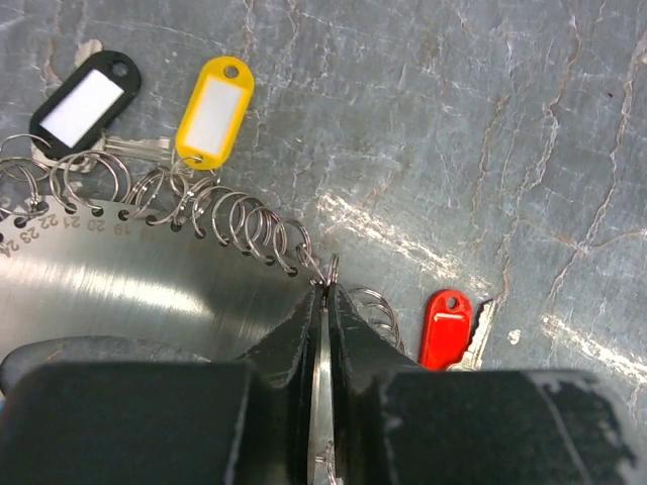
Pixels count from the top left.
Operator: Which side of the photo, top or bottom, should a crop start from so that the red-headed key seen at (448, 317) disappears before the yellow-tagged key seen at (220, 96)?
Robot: bottom
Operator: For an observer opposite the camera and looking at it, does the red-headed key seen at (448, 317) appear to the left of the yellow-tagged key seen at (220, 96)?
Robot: yes
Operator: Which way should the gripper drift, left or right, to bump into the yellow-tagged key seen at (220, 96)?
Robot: left
